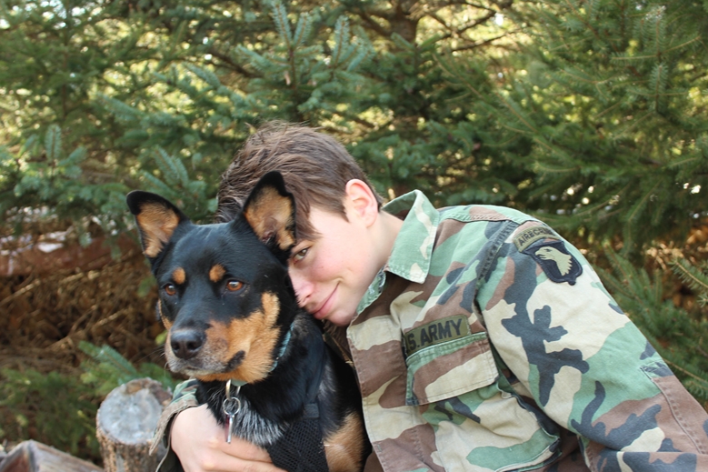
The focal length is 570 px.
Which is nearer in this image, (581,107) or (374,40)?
(581,107)

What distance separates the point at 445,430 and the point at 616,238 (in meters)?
2.73

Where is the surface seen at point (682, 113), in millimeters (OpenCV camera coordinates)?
(1770, -662, 3069)

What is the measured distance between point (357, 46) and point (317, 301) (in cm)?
193

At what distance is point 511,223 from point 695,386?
54.5 inches

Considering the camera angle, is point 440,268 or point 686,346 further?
point 686,346

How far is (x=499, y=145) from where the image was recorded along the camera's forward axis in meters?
3.80

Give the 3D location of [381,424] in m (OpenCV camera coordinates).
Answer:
(0.10, 0.71, 2.13)

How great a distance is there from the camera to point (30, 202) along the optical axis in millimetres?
3652

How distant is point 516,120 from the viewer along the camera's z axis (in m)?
3.56

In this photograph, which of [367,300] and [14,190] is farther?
[14,190]

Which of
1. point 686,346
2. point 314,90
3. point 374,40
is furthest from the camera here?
point 374,40

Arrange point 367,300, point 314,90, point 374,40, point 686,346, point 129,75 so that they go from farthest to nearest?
point 374,40 > point 129,75 > point 314,90 > point 686,346 > point 367,300

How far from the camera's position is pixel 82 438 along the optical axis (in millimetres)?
4820

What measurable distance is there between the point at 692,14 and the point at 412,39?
2691mm

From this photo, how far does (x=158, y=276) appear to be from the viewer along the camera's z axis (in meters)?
2.29

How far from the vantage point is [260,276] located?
2.15m

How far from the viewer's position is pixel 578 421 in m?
1.68

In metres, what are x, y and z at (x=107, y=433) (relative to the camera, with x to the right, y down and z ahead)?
(-1.42, 1.13, 3.27)

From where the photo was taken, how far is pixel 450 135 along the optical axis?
4101 mm

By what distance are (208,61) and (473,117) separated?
2329 millimetres

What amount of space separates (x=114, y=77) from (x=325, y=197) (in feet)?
11.4

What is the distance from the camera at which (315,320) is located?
2540 millimetres
